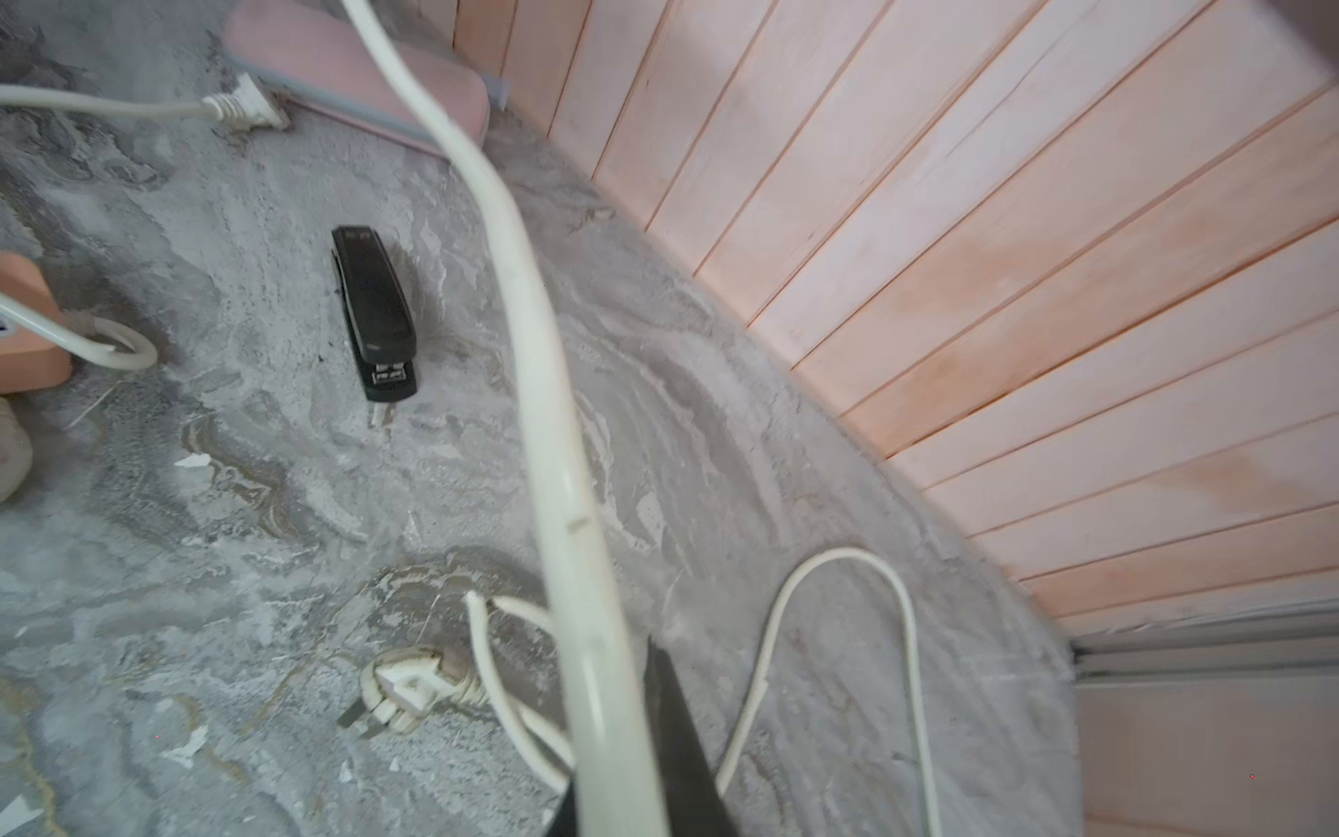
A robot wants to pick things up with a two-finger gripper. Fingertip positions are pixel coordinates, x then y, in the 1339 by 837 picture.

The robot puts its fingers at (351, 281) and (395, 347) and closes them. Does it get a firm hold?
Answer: No

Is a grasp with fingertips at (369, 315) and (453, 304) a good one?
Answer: No

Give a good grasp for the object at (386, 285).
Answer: [[325, 319], [417, 309]]

